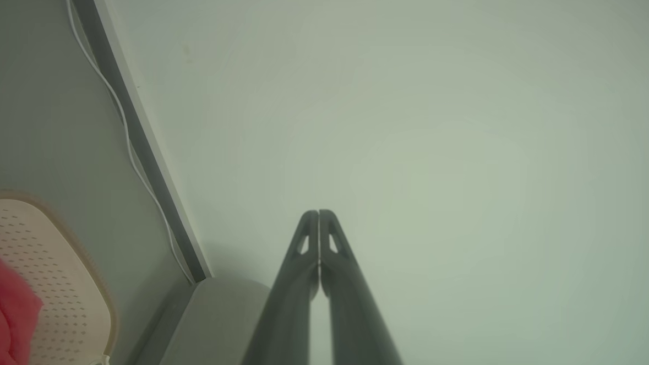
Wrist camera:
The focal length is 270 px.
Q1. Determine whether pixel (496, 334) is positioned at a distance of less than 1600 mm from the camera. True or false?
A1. True.

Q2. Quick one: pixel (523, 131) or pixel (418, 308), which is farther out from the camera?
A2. pixel (418, 308)

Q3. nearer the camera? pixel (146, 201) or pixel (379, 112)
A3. pixel (379, 112)

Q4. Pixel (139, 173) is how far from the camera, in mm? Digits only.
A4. 694

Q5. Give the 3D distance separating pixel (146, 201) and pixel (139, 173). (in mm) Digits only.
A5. 77

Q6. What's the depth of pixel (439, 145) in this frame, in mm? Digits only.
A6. 636

